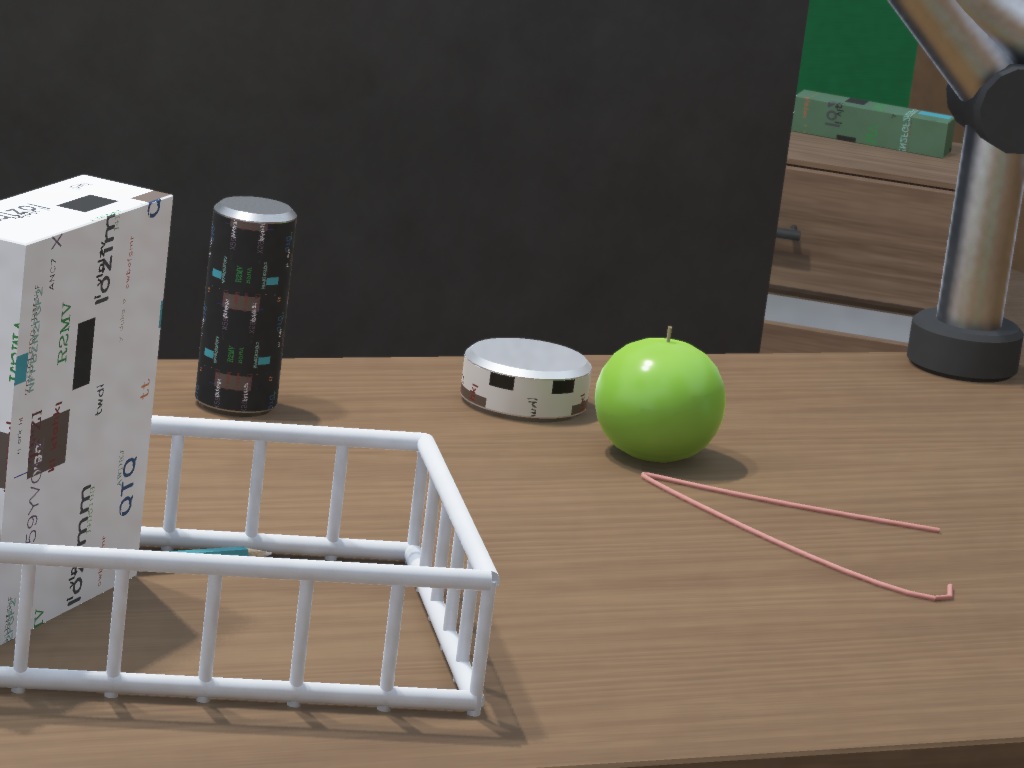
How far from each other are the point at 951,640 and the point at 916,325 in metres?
0.596

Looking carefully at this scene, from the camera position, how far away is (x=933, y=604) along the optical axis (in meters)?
2.216

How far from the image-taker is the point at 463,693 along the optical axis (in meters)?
1.950

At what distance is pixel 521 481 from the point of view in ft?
7.716

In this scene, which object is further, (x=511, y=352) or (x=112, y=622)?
(x=511, y=352)

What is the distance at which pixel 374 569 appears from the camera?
192.1cm

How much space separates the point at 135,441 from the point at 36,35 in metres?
0.802

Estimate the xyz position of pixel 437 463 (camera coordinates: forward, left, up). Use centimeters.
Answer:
(210.2, 4.1, -4.4)

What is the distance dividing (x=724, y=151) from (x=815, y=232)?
85.5 cm

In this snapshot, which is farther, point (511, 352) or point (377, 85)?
point (377, 85)

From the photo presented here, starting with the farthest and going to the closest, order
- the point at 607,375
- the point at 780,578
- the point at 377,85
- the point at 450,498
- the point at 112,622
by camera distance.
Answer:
the point at 377,85
the point at 607,375
the point at 780,578
the point at 450,498
the point at 112,622

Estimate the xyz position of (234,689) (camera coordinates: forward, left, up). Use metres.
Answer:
(1.926, 0.142, -0.156)

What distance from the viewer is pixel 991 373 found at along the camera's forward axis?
8.876 feet

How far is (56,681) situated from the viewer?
190.8 cm

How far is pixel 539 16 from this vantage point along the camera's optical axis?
2.964 meters

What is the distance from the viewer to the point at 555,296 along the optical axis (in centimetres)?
304.7

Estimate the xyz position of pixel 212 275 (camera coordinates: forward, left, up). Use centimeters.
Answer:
(239.5, 19.0, 6.9)

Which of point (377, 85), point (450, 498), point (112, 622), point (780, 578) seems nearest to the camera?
point (112, 622)

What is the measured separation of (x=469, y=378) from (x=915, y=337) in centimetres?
39.6

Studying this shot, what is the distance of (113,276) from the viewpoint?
78.54 inches

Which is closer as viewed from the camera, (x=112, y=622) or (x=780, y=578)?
(x=112, y=622)

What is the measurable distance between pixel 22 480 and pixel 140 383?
0.403 feet

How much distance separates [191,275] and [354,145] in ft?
0.534
